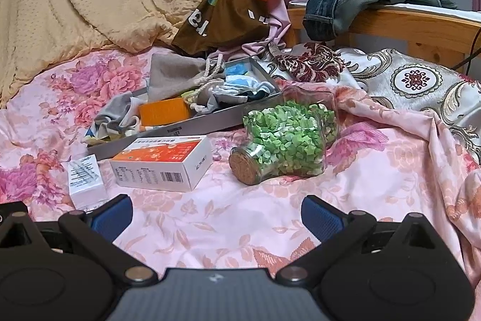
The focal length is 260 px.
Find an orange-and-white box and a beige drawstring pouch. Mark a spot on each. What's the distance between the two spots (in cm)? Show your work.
Orange-and-white box: pixel (164, 164), depth ≈ 32.5 cm
Beige drawstring pouch: pixel (178, 73), depth ≈ 45.1 cm
Gap across the image ≈ 14.3 cm
Depth gap = 45.1 - 32.5 = 12.6 cm
Total distance = sqrt(gap across the image^2 + depth gap^2) = sqrt(14.3^2 + 12.6^2) = 19.1 cm
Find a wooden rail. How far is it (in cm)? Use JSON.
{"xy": [427, 35], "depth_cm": 32.8}
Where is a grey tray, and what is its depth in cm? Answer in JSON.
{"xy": [214, 121], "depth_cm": 42.5}
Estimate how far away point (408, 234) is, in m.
0.065
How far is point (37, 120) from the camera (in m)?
0.609
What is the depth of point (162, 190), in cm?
34.4
